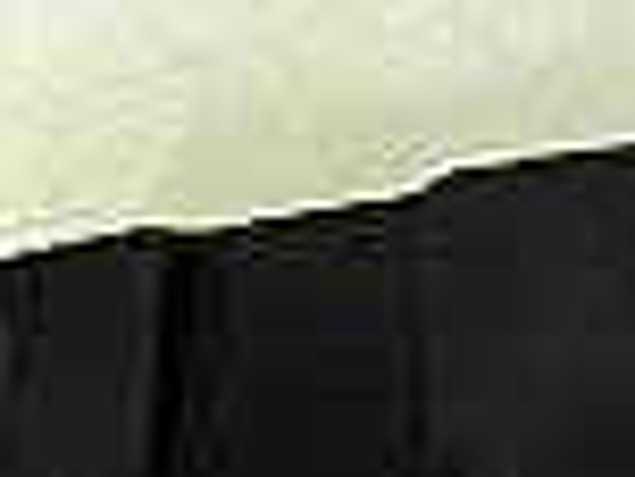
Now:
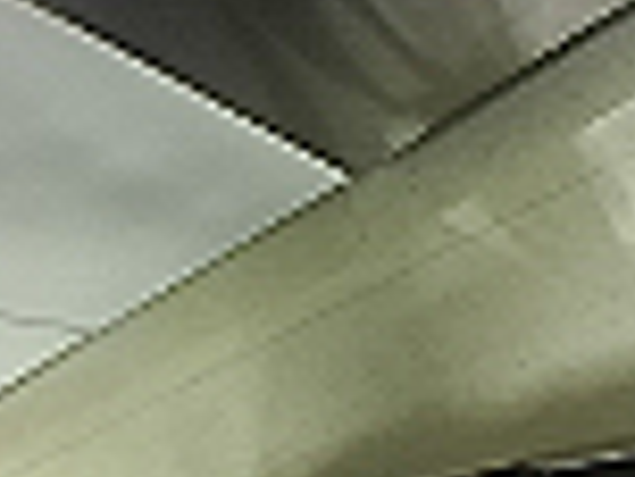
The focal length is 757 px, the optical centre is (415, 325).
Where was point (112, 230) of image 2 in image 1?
out of view
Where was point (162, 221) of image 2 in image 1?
out of view
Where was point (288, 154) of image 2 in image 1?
out of view
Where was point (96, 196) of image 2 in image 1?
out of view
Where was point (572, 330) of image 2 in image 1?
[523, 126]
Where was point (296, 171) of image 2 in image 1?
out of view
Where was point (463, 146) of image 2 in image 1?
out of view
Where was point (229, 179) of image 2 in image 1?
out of view
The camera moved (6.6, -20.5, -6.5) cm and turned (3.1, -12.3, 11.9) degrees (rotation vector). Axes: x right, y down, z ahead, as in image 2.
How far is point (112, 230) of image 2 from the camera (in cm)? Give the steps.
Match in image 1: out of view, so can't triangulate
Estimated depth ≈ 85.5 cm
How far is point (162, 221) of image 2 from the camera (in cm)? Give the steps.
Match in image 1: out of view, so can't triangulate
Estimated depth ≈ 86.4 cm
